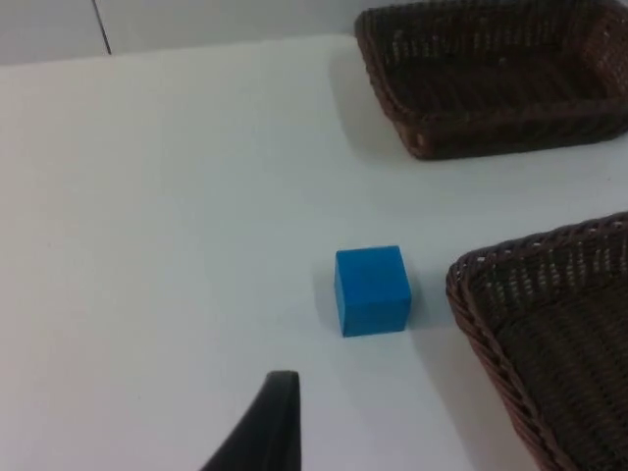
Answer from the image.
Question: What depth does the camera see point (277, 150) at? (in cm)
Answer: ~59.7 cm

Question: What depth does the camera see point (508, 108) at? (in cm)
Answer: ~52.7 cm

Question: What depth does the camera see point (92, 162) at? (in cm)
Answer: ~58.3 cm

